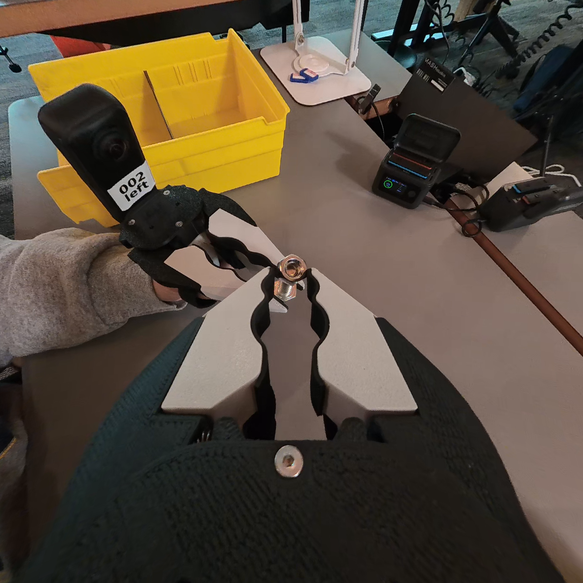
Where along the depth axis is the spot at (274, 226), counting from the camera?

354 millimeters

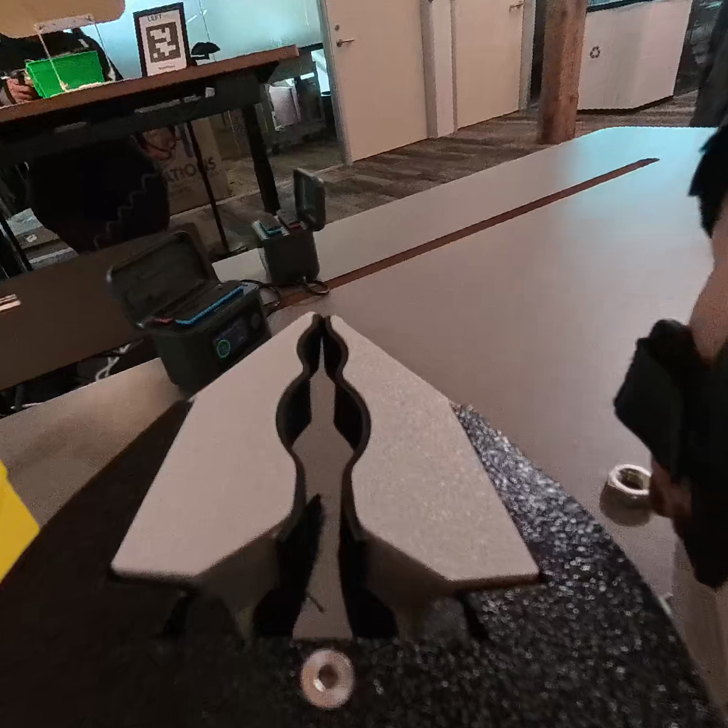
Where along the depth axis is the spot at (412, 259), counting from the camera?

446 millimeters

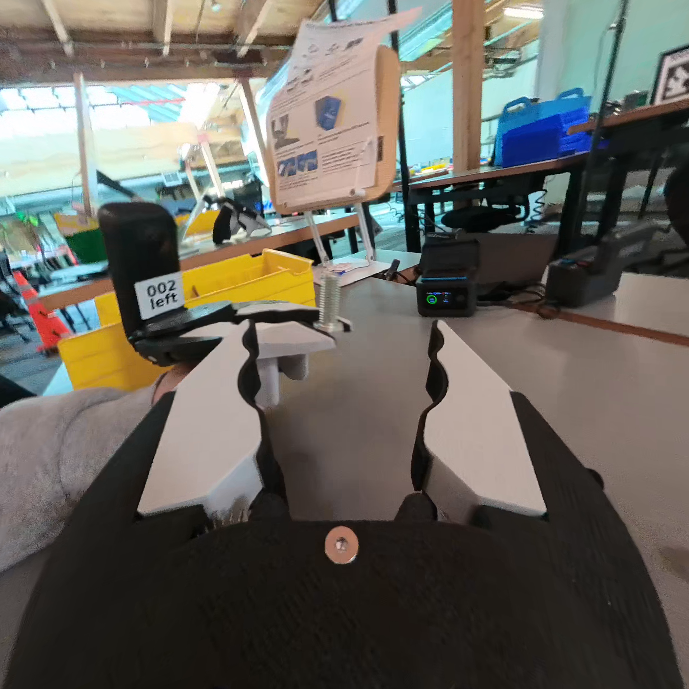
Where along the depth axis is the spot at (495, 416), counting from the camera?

80 millimeters

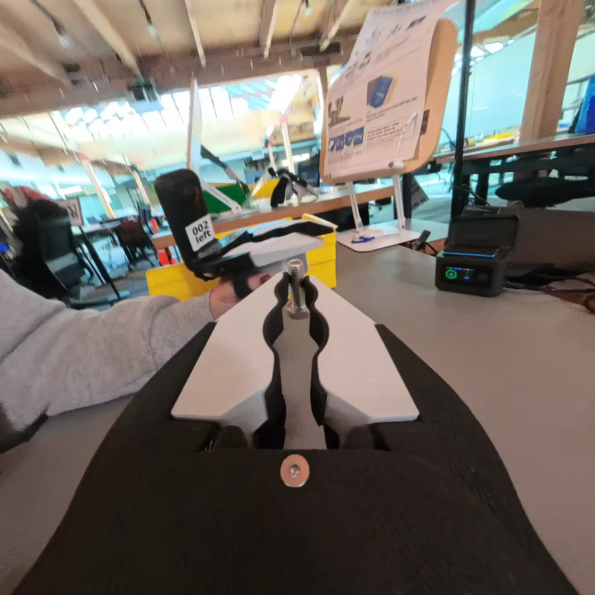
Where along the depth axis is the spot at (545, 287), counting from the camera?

306 millimeters

